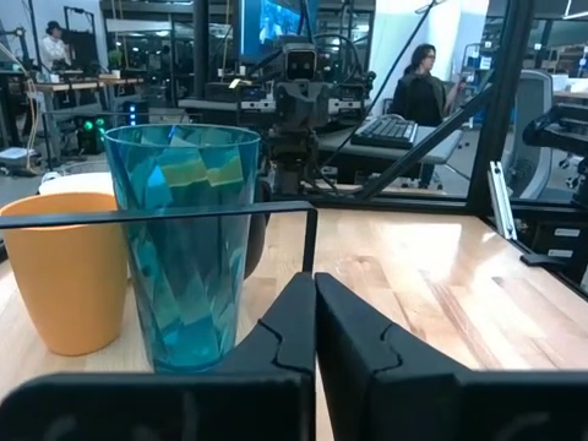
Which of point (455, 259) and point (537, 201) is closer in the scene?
point (455, 259)

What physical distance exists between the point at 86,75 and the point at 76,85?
0.24 m

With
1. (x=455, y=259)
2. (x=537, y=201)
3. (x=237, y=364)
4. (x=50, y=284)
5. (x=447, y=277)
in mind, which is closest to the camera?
(x=237, y=364)

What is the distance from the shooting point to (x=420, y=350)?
0.212 ft

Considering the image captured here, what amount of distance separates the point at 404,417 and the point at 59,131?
5.46 meters

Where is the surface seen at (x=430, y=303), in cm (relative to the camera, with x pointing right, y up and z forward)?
(15.8, -9.6, 46.6)

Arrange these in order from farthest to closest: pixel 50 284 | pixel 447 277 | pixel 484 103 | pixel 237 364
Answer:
pixel 484 103 → pixel 447 277 → pixel 50 284 → pixel 237 364

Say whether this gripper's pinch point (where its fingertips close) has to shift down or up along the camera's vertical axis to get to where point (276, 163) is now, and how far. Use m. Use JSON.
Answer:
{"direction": "up", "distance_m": 0.128}

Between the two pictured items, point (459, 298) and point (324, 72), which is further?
point (324, 72)

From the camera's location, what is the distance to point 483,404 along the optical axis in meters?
0.04

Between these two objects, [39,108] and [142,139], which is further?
[39,108]

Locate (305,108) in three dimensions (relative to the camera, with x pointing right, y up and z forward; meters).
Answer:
(0.015, 0.145, 0.516)

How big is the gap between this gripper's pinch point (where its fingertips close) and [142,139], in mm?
185

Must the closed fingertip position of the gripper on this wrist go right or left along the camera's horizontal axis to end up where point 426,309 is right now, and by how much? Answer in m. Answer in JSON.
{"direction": "right", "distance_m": 0.145}

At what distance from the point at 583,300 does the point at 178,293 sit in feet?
1.64

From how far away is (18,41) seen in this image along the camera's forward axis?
4.15m

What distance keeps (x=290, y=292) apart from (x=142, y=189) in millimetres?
140

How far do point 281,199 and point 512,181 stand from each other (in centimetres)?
171.3

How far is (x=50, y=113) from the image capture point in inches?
174.04

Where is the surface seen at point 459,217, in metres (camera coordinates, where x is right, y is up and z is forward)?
(0.312, 0.006, 0.760)

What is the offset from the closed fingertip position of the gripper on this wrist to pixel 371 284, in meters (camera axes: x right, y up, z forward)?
(0.091, -0.060, 0.388)

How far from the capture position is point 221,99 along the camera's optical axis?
1237 mm

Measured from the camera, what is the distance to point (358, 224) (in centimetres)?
69.2

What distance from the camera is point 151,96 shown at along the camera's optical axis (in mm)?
4928

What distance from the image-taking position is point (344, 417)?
0.248 ft

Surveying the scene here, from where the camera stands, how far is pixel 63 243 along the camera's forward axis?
232 mm

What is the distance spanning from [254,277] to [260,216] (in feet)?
0.51
